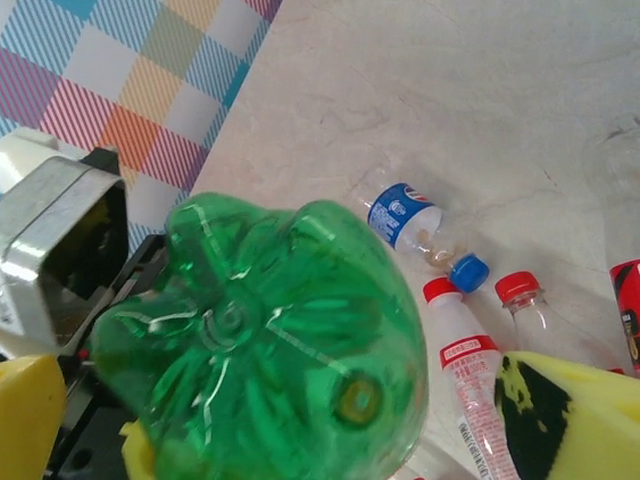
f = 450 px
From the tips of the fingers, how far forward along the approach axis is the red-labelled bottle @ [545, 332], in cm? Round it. Measured along the approach axis, the fingertips are short of the red-labelled bottle @ [545, 332] by 20 centimetres.
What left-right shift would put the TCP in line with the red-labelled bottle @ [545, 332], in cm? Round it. Compared with the fingertips, the red-labelled bottle @ [545, 332] sits off to the side by 21 centimetres right.
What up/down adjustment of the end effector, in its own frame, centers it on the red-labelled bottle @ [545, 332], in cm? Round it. In the tool frame, the vertical correction needed to align with the red-labelled bottle @ [545, 332] is 16 centimetres down.
